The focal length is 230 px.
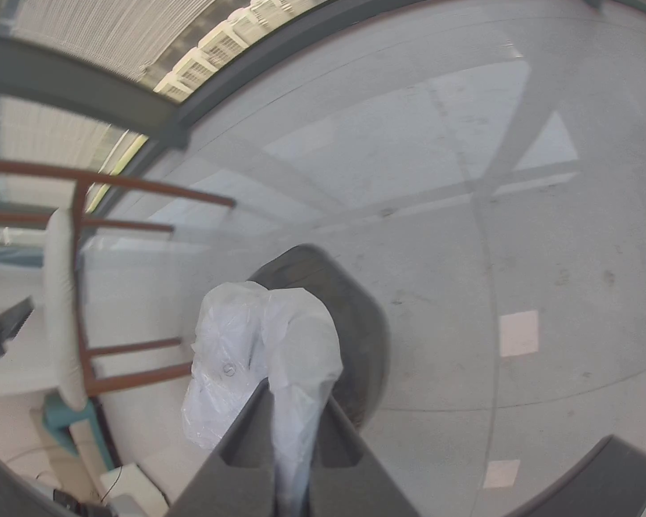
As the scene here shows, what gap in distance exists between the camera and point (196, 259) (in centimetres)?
67.3

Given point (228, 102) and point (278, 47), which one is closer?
point (278, 47)

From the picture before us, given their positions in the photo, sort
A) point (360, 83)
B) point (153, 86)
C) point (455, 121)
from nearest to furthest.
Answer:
point (455, 121)
point (360, 83)
point (153, 86)

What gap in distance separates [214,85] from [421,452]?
1.142m

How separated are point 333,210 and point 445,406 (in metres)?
0.451

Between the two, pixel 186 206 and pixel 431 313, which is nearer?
pixel 431 313

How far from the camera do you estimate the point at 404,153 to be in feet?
1.365

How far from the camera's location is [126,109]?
487 millimetres

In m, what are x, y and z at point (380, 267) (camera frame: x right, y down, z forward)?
(0.110, 0.017, 0.439)

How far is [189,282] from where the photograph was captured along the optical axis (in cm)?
68.8

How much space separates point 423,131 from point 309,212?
11.25 inches

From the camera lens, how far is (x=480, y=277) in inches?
14.21

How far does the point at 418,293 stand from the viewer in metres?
0.408

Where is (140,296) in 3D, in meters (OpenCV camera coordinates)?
(-0.843, 0.177, 0.863)

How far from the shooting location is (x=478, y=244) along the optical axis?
0.363m

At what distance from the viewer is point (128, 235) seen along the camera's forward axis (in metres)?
0.932

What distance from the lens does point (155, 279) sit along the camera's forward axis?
0.793 meters

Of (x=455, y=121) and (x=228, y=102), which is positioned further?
(x=228, y=102)

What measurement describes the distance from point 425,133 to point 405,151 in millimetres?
53

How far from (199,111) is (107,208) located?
3.454ft

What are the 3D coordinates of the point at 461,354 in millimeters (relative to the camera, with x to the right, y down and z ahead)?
(253, 169, 369)

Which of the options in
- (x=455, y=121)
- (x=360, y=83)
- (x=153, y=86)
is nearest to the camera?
(x=455, y=121)

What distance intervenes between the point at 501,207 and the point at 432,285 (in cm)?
18.4
